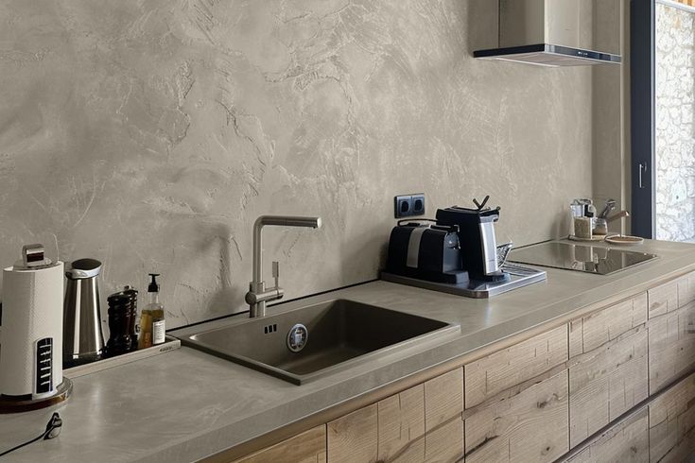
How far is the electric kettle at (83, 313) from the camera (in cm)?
146.9
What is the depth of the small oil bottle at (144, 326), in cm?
160.4
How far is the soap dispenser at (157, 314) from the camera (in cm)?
160.9
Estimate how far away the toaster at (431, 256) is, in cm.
223.0
